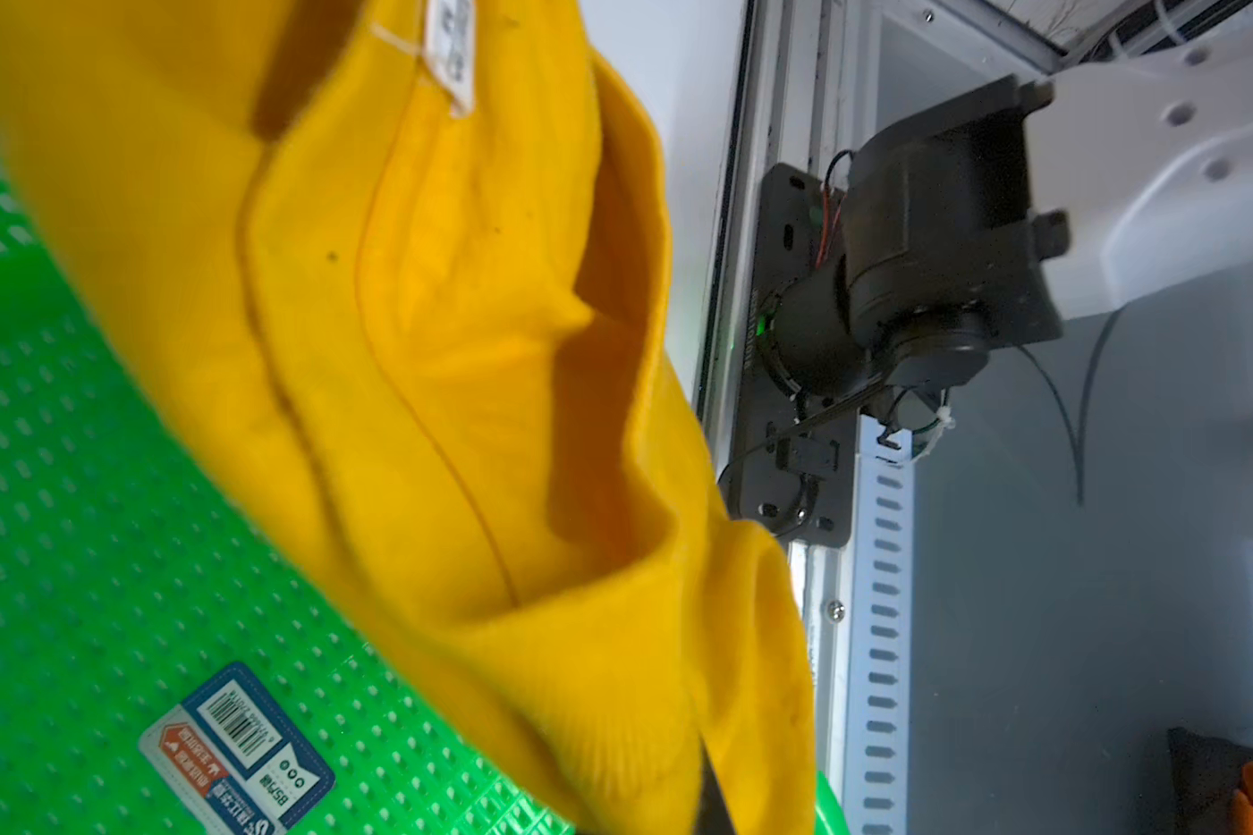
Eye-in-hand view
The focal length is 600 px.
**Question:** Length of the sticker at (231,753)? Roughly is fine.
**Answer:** 5 centimetres.

